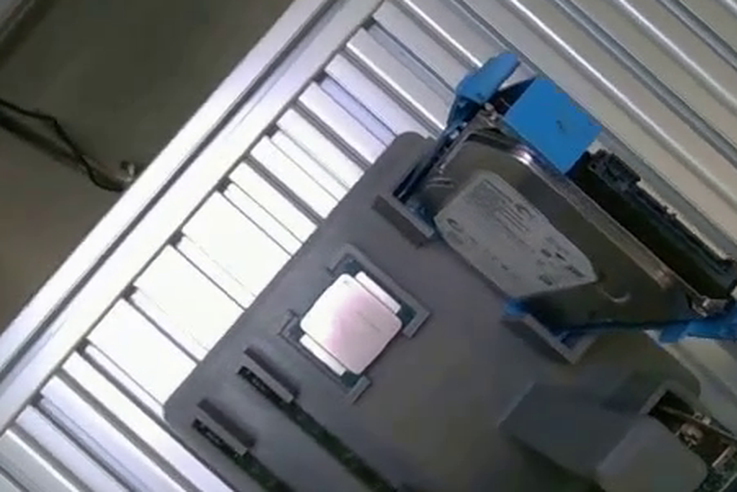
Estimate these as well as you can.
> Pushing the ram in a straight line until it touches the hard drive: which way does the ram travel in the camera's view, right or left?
right
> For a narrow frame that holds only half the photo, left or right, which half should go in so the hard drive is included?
right
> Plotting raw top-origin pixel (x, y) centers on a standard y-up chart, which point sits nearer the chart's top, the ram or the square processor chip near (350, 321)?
the ram
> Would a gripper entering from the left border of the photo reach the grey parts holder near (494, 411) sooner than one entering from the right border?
no
